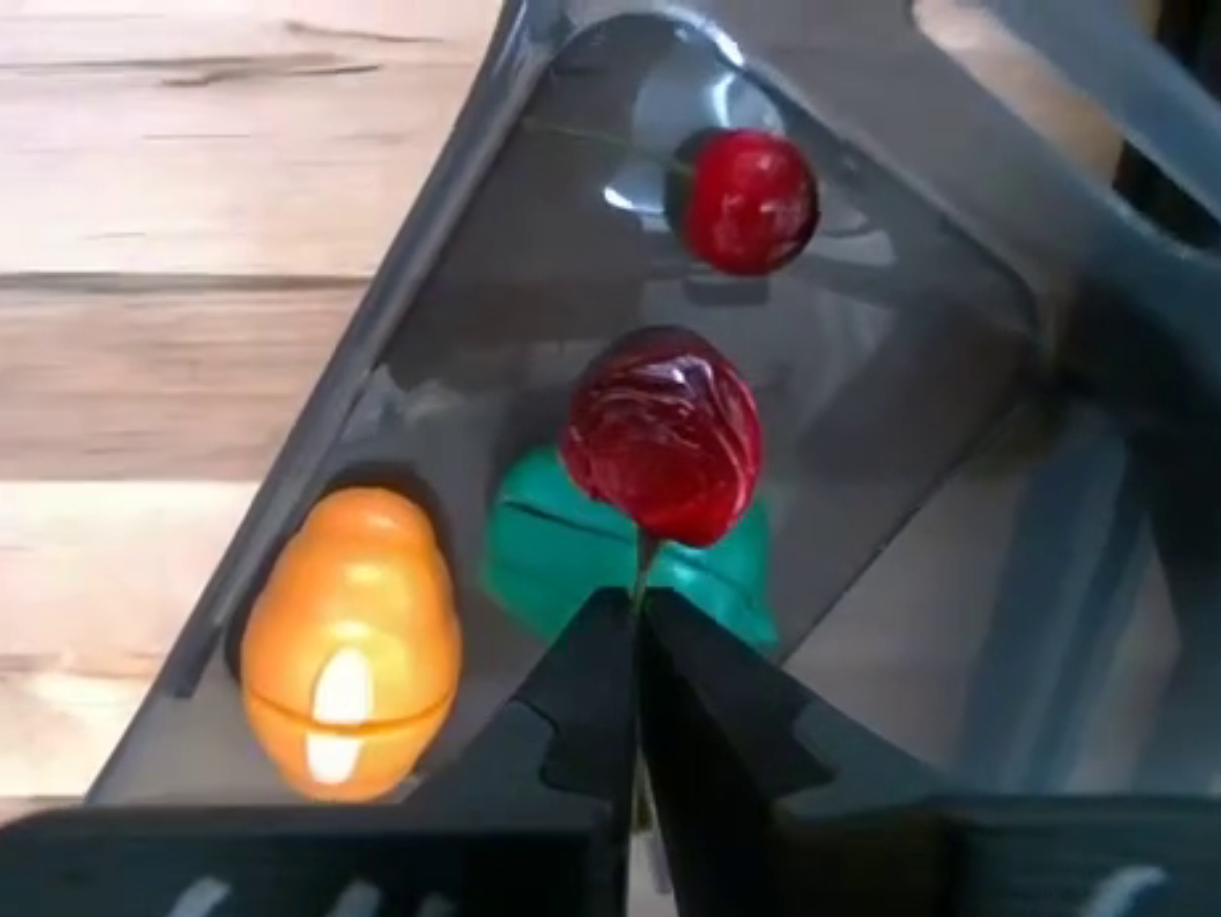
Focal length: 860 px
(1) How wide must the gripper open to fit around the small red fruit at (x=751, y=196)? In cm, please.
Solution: 2.2
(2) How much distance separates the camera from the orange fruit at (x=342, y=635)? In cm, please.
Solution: 16.2
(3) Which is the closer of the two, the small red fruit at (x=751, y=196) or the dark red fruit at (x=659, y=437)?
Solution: dark red fruit
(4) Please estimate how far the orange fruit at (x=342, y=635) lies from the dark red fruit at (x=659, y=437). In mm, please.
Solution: 84
